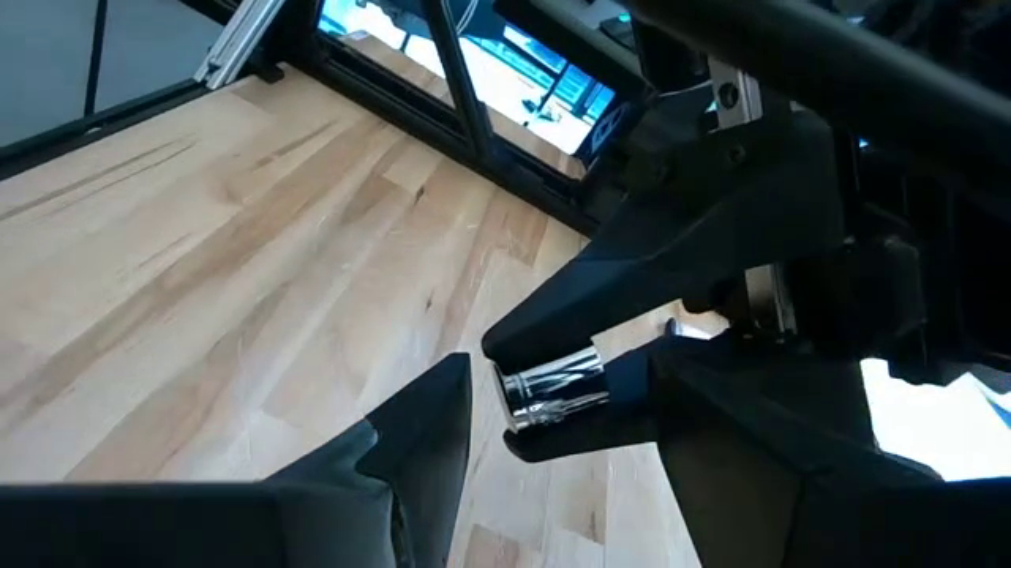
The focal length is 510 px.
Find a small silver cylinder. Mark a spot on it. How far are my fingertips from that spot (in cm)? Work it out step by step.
Where the fingertips would meet: at (565, 373), depth ≈ 10.9 cm
Small silver cylinder: at (556, 388), depth ≈ 10.2 cm
Forward = object depth - fingertip depth = 10.2 - 10.9 = -0.7 cm
Right of the fingertips ≈ -0.2 cm
Down from the fingertips ≈ 0.2 cm
Straight-line distance = √(forward² + right² + down²) = √((-0.7)² + (-0.2)² + 0.2²) = 0.8 cm
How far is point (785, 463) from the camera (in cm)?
6.1
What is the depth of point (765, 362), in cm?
11.7
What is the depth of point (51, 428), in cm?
21.8
